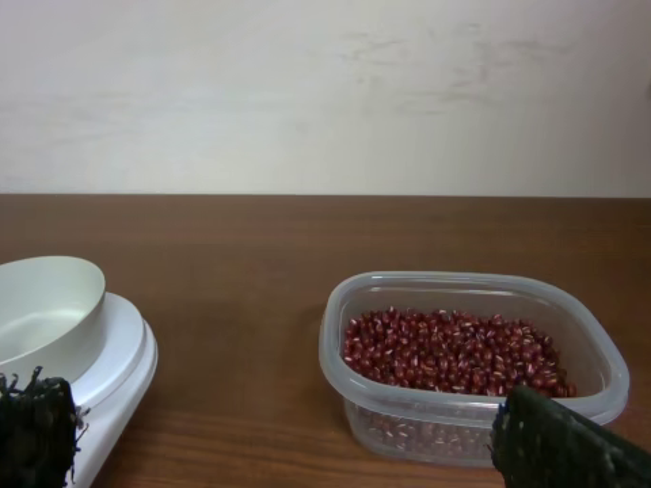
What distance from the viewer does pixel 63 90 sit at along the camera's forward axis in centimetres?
57.6

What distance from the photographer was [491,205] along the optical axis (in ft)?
1.927

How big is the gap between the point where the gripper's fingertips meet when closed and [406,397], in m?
0.144

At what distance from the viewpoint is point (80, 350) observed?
0.264 meters

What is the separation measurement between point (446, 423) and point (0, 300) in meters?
0.315

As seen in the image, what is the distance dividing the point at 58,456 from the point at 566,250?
0.511 meters

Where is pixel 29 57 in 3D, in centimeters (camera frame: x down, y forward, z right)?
(-25.1, 55.7, -39.8)

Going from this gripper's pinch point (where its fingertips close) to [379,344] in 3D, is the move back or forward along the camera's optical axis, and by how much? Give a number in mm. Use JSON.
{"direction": "forward", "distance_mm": 195}

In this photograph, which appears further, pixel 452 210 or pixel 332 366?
pixel 452 210

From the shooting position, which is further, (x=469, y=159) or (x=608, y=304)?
(x=469, y=159)

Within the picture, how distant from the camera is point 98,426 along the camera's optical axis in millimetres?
261

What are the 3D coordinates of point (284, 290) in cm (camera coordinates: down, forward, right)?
(4.5, 42.6, -4.1)

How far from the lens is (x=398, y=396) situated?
22.5cm

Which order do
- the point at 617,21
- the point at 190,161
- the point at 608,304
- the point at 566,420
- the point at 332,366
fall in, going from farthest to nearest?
the point at 190,161 → the point at 617,21 → the point at 608,304 → the point at 332,366 → the point at 566,420

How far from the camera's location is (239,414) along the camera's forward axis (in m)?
0.299

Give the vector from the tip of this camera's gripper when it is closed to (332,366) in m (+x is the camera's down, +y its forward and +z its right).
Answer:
(0.032, 0.145, 0.011)

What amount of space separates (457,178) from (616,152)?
0.626 feet

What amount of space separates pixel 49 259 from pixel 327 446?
9.47 inches

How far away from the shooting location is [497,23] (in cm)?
50.9

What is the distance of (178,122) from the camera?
58.9 cm

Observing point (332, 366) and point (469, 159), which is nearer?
point (332, 366)

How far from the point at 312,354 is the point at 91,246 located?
322 millimetres

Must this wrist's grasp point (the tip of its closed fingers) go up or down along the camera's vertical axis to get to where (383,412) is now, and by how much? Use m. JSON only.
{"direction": "down", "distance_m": 0.050}

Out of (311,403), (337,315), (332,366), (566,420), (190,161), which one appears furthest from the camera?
(190,161)

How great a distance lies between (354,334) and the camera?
29.5 cm

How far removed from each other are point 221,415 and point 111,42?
49.5cm

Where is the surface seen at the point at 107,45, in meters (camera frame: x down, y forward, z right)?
(-0.257, 0.545, -0.281)
